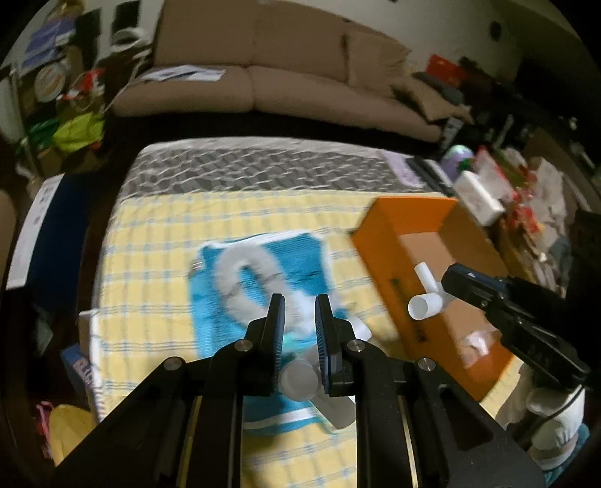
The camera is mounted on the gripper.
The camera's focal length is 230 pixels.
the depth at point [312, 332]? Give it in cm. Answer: 22.3
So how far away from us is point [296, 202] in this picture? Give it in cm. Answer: 38.1
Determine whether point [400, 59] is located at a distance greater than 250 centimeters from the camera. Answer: No
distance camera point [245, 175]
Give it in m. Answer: 0.398
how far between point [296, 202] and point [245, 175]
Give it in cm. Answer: 10.7
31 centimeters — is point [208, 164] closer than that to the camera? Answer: No
